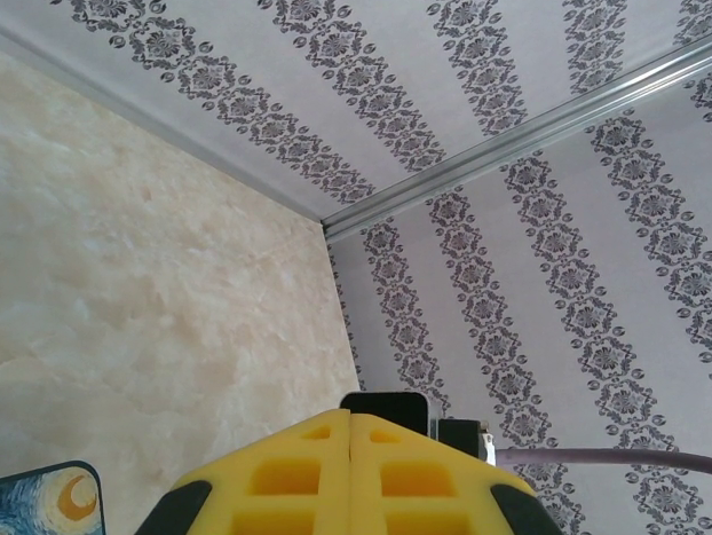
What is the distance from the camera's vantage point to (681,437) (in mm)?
568

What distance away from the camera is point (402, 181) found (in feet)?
2.603

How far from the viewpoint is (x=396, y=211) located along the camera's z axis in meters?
0.816

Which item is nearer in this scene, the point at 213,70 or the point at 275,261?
the point at 213,70

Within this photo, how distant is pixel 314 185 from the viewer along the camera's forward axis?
0.737 meters

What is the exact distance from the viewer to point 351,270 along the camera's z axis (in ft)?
2.723

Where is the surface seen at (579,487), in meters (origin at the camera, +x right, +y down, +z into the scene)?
(0.300, 0.295, 0.602)

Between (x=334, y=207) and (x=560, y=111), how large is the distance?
1.303 ft

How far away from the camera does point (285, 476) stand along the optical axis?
0.235 ft

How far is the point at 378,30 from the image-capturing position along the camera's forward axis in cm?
48.8

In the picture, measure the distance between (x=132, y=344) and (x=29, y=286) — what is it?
0.087m

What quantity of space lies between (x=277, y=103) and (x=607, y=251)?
0.502m

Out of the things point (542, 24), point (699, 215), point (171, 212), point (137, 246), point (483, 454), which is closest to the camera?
point (483, 454)

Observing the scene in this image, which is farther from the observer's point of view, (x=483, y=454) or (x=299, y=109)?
(x=299, y=109)

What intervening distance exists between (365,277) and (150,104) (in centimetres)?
45.2

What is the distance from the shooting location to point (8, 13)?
0.368 m

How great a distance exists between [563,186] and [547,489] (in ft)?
1.451

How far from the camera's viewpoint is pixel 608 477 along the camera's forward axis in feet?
1.940

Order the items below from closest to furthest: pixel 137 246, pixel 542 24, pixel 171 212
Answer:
1. pixel 137 246
2. pixel 171 212
3. pixel 542 24

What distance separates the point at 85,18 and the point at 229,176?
9.06 inches

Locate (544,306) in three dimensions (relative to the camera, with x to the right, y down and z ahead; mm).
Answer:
(280, 58, 674)

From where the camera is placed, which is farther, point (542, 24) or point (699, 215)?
point (699, 215)

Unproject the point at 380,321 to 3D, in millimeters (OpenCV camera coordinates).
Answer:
(42, 94, 786)
